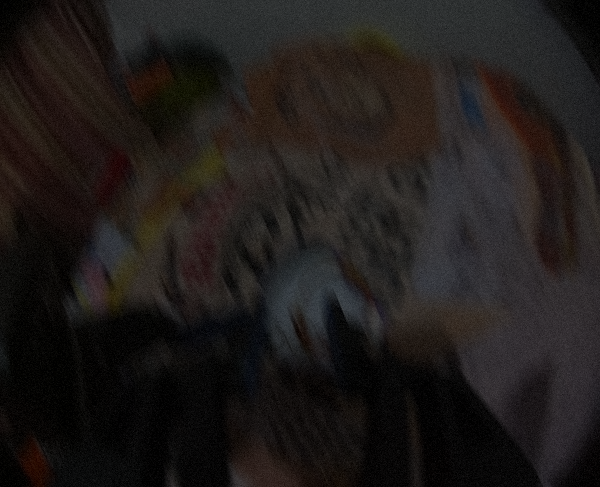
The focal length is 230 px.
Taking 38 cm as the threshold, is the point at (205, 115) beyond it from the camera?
yes
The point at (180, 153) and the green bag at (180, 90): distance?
approximately 68.3 cm
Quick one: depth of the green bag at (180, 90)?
approximately 104.0 cm
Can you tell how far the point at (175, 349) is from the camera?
approximately 12.0 cm
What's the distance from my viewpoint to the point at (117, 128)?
approximately 111.1 cm
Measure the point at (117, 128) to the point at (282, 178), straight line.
approximately 160.0 cm
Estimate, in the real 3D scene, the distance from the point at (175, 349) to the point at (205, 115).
approximately 95.0 cm
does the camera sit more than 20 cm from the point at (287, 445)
no
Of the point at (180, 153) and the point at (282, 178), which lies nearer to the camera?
the point at (282, 178)
